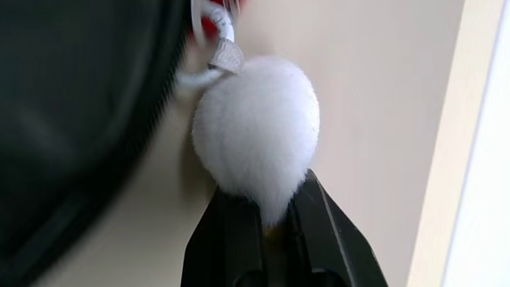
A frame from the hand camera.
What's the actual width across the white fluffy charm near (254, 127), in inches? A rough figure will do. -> approx. 1 in
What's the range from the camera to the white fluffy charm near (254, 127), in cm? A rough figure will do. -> approx. 7 cm
